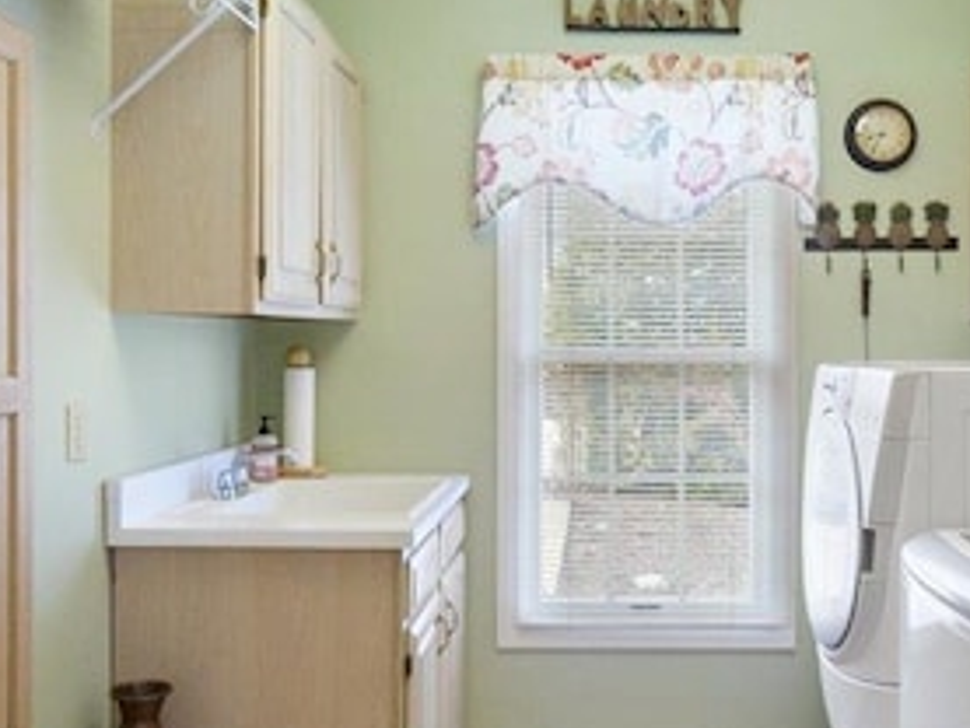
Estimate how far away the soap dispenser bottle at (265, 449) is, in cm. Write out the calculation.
Endpoints: (266, 415), (265, 482)
Real size: about 18.6 cm
Size in the image = sqrt((266 - 265)^2 + (482 - 415)^2) = 67 px
Focal length: about 1130 px
Distance from the camera = focal length * real size / size in the image = 1130 * 18.6 / 67 = 313.7 cm
